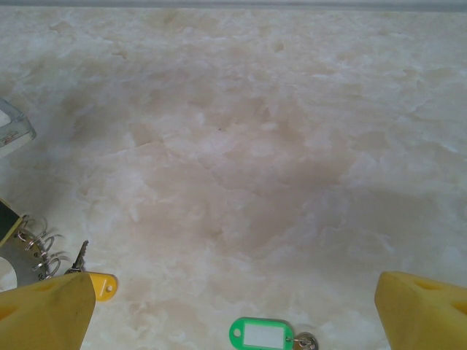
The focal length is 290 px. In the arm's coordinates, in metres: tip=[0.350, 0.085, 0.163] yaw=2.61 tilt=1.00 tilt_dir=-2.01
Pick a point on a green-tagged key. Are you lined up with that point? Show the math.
Green-tagged key: pixel (249, 333)
Where the gripper would land if lowered vertically: (263, 323)
Offset right in the image ~ -0.011 m
Offset up in the image ~ -0.007 m
Image right, in the arm's axes = (cos(yaw), sin(yaw)) = (cos(2.61), sin(2.61)) = (-0.862, 0.507)
Image up, in the arm's axes = (-sin(yaw), cos(yaw)) = (-0.507, -0.862)
Move = offset right * image right + offset up * image up = -0.011 * (-0.862, 0.507) + (-0.007) * (-0.507, -0.862) = (0.013, 0.000) m
Goal = tip + move = (0.350, 0.085) + (0.013, 0.000) = (0.363, 0.085) m
Length of the move = sqrt(0.013**2 + 0.000**2) = 0.013 m
Lined up (within 0.02 m)? 0.013 < 0.02, so yes
